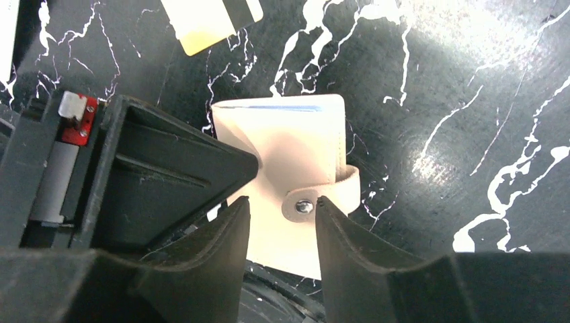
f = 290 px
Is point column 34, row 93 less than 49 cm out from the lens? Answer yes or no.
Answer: yes
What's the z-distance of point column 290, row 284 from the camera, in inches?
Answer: 9.0 in
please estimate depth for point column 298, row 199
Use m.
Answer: 0.165 m
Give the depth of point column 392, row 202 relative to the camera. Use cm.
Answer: 17.8 cm
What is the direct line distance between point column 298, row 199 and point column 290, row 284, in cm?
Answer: 9.9 cm
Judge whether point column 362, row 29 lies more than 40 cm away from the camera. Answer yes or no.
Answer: no
